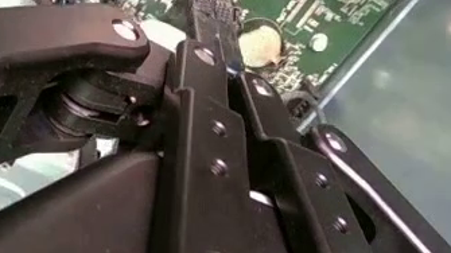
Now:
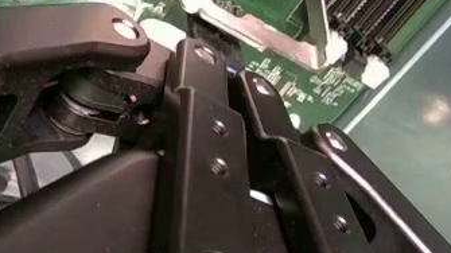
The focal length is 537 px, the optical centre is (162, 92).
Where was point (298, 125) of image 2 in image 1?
[325, 45]
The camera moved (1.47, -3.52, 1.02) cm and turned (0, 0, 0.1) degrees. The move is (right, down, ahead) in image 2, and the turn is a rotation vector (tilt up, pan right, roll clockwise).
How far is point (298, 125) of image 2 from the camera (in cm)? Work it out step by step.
Same point in image 1: (325, 45)
Lens distortion: small
With the camera's turn undone = (325, 45) rotated by (0, 0, -0.1) degrees = (325, 45)
Parallax in y = 45 - 125 = -80 px
Pixels from centre = 45 - 92 = -47 px
Depth = (focal length × move down - pixels from centre × move ahead) / parallax = (537 × (-3.52) - (-47) × 1.02) / (-80) = (-1890.24 - (-47.94)) / (-80) = -1842.3 / (-80) = 23.0 cm
